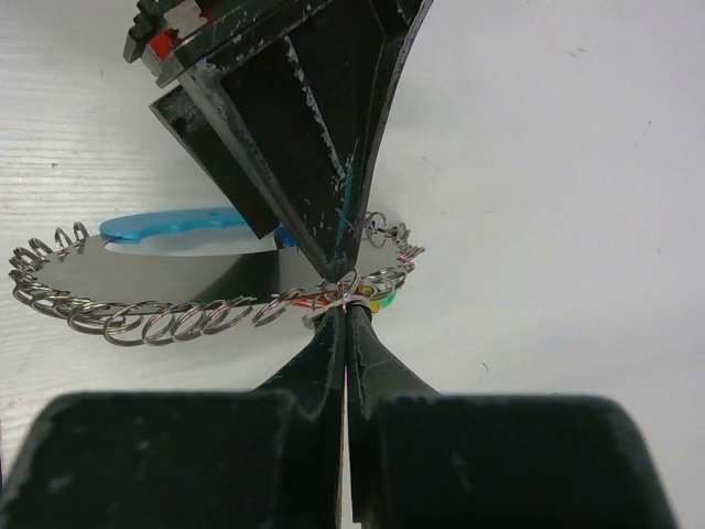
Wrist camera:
Input: The spot at x=226, y=349: less than 42 cm from camera?
1. No
2. Yes
Output: 2
Input: Camera-wise, the spot at x=696, y=151 or the spot at x=598, y=190, which is closer?
1. the spot at x=696, y=151
2. the spot at x=598, y=190
Output: 2
Input: The spot at x=231, y=24 nearer to the lens than the spot at x=301, y=126?
1. No
2. Yes
Output: 2
Input: How much distance separates the camera from the spot at x=173, y=228?
1. 86.2 cm
2. 55.5 cm
3. 23.0 cm
4. 35.8 cm
Output: 3
Input: I'd like the distance from the camera to the spot at x=685, y=204.
1. 107.8 cm
2. 29.2 cm
3. 69.8 cm
4. 45.2 cm
Output: 4
